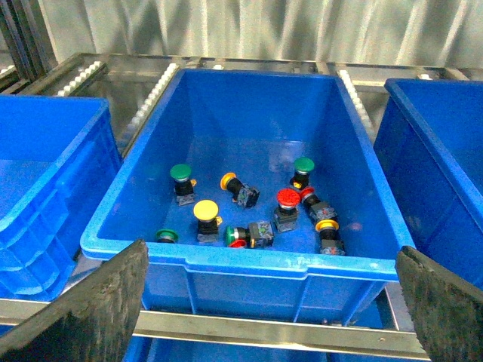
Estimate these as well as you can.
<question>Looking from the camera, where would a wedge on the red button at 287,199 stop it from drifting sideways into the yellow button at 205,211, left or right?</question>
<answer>left</answer>
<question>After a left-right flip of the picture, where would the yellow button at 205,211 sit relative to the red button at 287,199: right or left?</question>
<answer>right</answer>
